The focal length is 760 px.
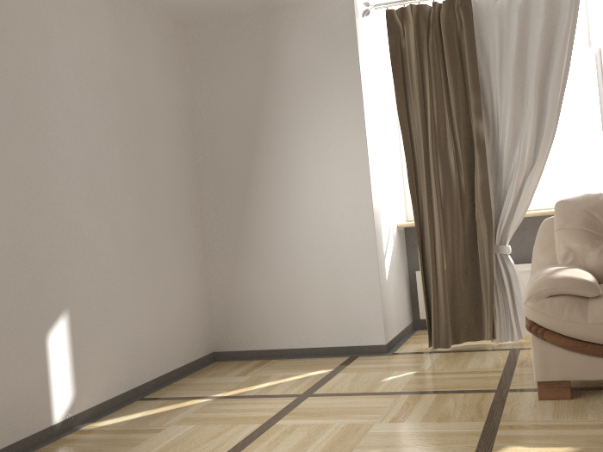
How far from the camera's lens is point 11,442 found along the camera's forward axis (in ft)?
11.1

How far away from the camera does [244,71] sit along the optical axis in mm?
5078

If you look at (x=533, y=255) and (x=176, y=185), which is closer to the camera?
(x=533, y=255)

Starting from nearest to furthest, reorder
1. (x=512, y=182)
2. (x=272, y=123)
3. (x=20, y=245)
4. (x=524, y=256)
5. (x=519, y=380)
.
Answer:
(x=20, y=245) → (x=519, y=380) → (x=512, y=182) → (x=272, y=123) → (x=524, y=256)

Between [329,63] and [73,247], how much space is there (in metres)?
2.01

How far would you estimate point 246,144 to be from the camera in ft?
16.7

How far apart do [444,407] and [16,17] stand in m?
2.67

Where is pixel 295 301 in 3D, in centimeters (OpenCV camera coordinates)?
(-4, 49, 503)

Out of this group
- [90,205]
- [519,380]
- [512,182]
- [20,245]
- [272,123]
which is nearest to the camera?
[20,245]

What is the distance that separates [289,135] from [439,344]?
1.65m

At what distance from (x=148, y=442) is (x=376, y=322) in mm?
1875

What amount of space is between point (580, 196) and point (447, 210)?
94 centimetres

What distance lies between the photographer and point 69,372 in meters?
3.80

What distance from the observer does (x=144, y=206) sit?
4.55 meters

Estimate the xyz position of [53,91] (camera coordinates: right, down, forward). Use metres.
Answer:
(-1.22, -0.67, 3.84)

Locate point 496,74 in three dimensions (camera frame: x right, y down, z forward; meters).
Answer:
(1.22, -0.95, 4.70)

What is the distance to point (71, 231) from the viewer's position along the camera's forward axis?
3.89 metres

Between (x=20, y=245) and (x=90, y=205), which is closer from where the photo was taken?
(x=20, y=245)

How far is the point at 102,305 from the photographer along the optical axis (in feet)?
13.4

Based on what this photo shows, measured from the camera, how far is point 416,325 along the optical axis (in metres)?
5.68

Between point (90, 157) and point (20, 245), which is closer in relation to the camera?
point (20, 245)

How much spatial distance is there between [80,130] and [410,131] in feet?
6.69

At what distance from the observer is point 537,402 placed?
132 inches
